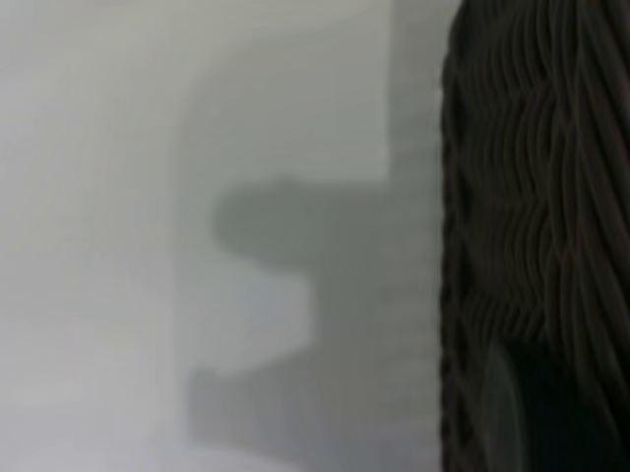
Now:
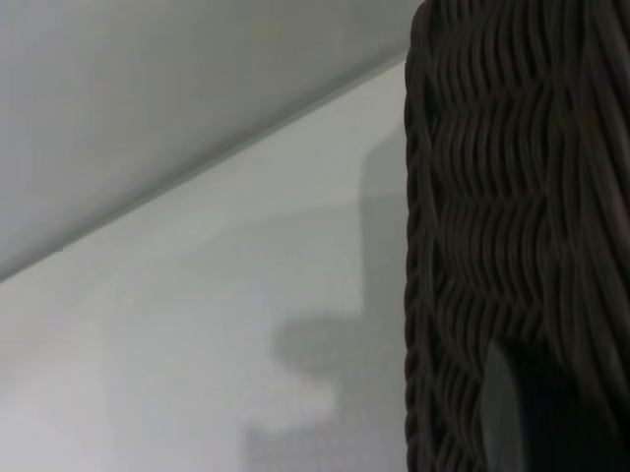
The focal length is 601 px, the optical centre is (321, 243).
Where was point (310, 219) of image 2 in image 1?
out of view
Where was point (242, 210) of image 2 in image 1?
out of view
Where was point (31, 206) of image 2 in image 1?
out of view
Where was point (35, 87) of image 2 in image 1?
out of view
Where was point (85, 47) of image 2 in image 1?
out of view
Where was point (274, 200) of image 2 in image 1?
out of view
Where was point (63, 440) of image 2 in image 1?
out of view
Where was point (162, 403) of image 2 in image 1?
out of view
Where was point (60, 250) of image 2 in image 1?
out of view
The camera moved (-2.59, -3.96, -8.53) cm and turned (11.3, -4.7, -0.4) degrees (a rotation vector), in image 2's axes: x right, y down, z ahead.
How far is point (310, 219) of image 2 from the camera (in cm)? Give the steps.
Match in image 1: out of view, so can't triangulate
Depth by eye ≈ 34.8 cm
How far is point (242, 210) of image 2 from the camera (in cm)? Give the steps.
Match in image 1: out of view, so can't triangulate
Depth by eye ≈ 35.4 cm
